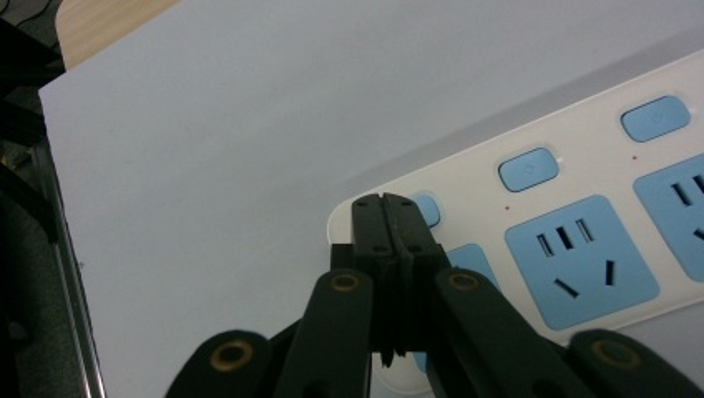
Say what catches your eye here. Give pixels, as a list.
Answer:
- end switch button (429, 208)

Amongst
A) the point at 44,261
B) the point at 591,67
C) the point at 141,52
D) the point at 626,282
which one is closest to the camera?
the point at 626,282

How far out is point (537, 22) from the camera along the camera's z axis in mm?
163

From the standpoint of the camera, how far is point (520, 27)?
0.540 feet

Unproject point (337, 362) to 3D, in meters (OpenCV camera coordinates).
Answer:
(-0.002, 0.024, 0.052)

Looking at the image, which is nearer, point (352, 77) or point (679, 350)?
point (679, 350)

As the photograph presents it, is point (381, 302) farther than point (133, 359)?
No

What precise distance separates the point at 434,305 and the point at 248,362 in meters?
0.04

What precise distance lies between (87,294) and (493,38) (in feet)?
0.80

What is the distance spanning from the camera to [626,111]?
11.8 centimetres

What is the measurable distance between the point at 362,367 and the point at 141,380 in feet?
0.56

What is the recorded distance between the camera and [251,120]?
7.45 inches

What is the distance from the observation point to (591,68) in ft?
0.50

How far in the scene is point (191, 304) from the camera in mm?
175

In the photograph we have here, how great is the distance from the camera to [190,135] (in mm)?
197

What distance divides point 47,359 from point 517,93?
1.42 meters

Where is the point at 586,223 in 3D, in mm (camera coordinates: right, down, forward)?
(75, 8, 114)

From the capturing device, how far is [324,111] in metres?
0.18
